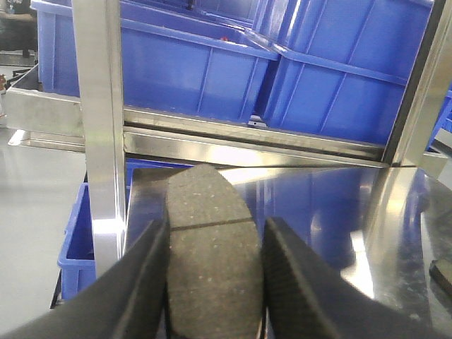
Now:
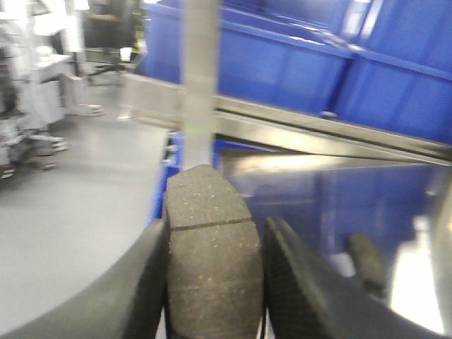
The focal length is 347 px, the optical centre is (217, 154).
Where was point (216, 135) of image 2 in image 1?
[128, 155]
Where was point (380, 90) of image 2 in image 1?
[306, 92]
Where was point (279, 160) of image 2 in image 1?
hidden
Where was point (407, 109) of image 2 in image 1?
[334, 112]
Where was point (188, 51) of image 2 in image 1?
[81, 59]
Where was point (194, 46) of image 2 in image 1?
[88, 52]
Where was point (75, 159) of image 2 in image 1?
out of view
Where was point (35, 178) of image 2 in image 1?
out of view
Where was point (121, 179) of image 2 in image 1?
[47, 197]
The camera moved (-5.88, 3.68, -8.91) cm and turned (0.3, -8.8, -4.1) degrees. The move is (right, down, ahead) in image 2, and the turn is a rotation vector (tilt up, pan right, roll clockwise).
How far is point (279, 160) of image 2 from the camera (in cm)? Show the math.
Match in image 1: hidden, so can't triangulate
Estimated depth ≈ 71.2 cm
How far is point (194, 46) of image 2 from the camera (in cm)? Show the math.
Match in image 1: (88, 52)
Lens distortion: small
With the camera's turn undone = (88, 52) rotated by (-0.3, 8.8, 4.1) degrees = (153, 51)
Parallax in x = 153 − 194 = -41 px
Pixels from centre = 153 − 217 = -64 px
Depth = (focal length × move right − pixels from centre × move ahead) ÷ parallax = (347 × (-5.88) − (-64) × (-8.91)) ÷ (-41) = (-2040.36 − 570.24) ÷ (-41) = -2610.6 ÷ (-41) = 63.7 cm
